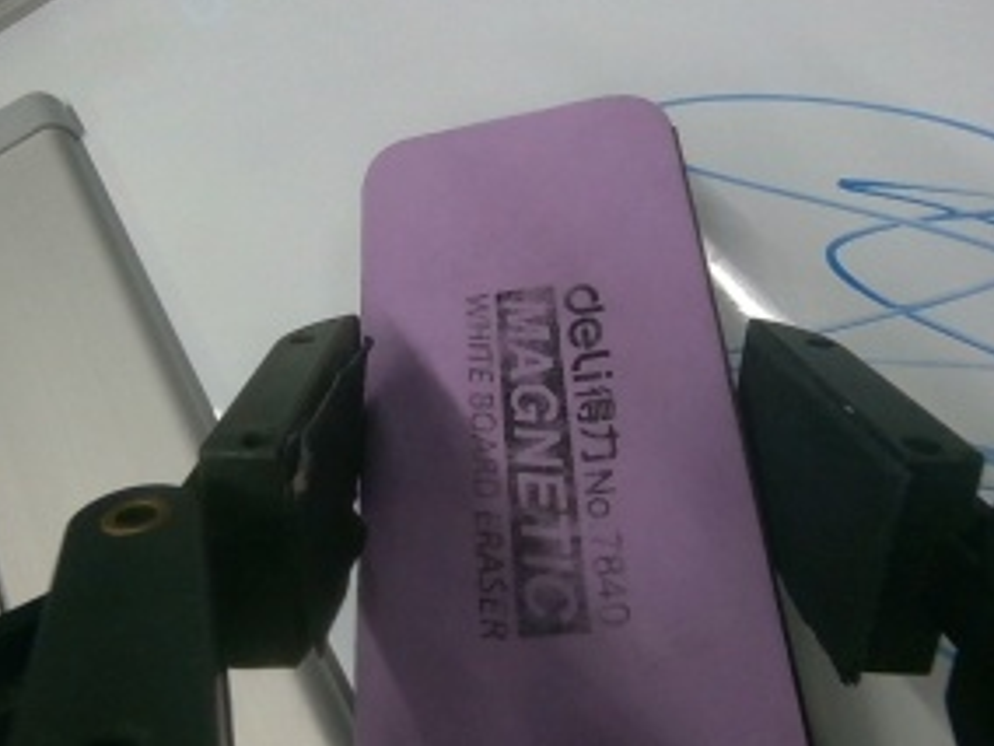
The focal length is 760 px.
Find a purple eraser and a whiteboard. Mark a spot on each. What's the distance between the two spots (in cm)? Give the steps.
Purple eraser: at (572, 635), depth ~ 7.8 cm
Whiteboard: at (932, 82), depth ~ 14.2 cm
Difference across the image ~ 10.9 cm
Depth difference = 14.2 - 7.8 = 6.4 cm
Total distance = sqrt(difference across the image**2 + depth difference**2) = sqrt(10.9**2 + 6.4**2) = 12.6 cm
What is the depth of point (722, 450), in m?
0.082
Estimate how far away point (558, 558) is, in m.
0.081
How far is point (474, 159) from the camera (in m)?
0.101
